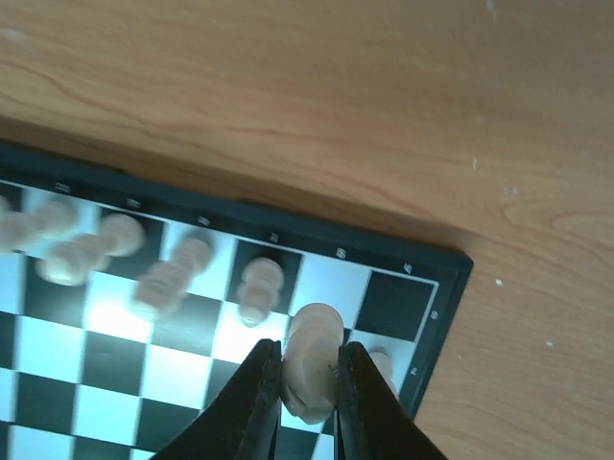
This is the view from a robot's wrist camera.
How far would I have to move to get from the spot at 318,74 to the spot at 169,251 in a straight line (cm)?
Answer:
11 centimetres.
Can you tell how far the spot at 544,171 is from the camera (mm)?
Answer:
179 millimetres.
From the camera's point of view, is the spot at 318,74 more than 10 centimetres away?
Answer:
Yep.
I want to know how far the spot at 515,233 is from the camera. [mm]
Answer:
186 millimetres.
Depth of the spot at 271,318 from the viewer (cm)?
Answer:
18 centimetres.
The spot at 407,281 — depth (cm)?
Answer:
17 centimetres.
